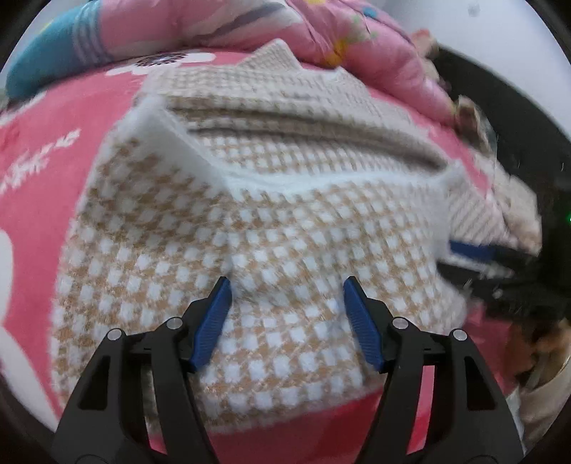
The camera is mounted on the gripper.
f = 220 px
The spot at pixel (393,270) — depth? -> Close to 11 centimeters.
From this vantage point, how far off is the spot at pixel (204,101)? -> I'd say 15 centimeters.
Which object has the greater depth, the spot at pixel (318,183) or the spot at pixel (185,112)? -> The spot at pixel (185,112) is further.
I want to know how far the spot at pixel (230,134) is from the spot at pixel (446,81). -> 124 centimeters
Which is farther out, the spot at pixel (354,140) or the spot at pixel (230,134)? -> The spot at pixel (354,140), it's more distant.
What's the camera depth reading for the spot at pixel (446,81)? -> Estimated at 71 centimeters.
